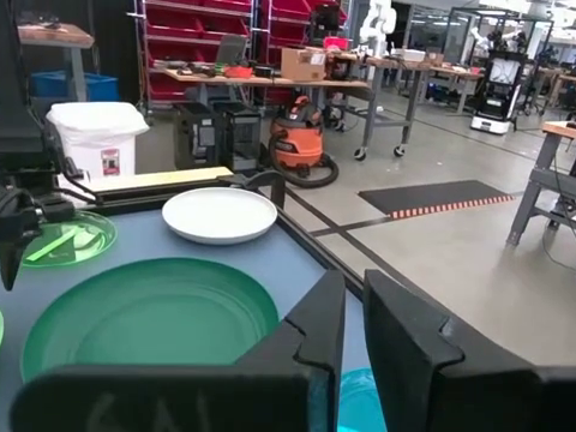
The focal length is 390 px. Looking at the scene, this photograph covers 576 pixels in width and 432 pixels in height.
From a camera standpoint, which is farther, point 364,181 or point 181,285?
point 364,181

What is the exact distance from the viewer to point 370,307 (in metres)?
0.09

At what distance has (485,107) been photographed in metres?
5.81

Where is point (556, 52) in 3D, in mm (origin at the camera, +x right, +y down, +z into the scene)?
(3910, -2390, 5398)

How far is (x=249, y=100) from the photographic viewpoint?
356.7 centimetres

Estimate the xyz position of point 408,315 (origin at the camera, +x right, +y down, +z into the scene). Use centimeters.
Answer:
(2.4, 1.9, 7.5)

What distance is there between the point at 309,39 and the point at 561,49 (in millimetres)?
3767

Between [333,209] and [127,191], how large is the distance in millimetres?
2305

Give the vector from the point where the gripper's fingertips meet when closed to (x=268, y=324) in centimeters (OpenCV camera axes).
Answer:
(-3.9, 10.3, 33.2)

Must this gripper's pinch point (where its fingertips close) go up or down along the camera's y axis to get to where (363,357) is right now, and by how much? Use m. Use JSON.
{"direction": "down", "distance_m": 0.144}

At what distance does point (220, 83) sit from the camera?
2.94 meters

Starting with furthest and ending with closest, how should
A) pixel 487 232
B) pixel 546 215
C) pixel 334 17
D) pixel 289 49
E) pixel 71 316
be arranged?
pixel 334 17, pixel 289 49, pixel 487 232, pixel 546 215, pixel 71 316

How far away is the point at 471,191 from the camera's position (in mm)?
3577

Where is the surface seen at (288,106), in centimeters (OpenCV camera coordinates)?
(1.1, -98.7, 351.0)

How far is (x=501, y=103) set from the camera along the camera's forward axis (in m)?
5.65

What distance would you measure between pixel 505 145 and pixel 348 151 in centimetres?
257.1

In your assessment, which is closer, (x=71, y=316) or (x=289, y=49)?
(x=71, y=316)

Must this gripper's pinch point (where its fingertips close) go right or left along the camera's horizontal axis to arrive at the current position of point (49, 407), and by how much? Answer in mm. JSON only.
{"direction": "left", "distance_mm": 39}

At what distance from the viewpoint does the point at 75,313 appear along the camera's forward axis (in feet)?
1.44

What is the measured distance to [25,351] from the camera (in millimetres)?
366

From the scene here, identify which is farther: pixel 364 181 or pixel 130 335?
pixel 364 181

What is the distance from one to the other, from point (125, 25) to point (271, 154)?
1860 millimetres

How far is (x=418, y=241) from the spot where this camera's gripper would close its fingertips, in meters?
2.68

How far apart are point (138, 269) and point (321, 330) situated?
1.558 feet

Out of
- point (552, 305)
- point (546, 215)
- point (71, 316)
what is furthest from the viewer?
point (546, 215)

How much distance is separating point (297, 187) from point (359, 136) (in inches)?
75.39

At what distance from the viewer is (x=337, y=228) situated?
269.6cm
